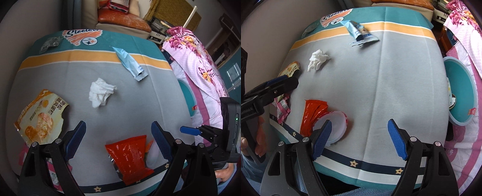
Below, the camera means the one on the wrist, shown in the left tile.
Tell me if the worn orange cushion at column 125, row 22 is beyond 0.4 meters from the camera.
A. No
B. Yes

B. Yes

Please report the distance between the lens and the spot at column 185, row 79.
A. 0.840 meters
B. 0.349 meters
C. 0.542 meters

C. 0.542 meters

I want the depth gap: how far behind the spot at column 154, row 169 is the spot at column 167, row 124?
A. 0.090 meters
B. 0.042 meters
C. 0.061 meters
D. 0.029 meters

C. 0.061 meters

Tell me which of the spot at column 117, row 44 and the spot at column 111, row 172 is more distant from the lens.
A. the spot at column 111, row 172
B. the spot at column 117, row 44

B. the spot at column 117, row 44

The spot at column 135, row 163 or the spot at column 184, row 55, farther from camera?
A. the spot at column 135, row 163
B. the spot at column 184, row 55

B. the spot at column 184, row 55

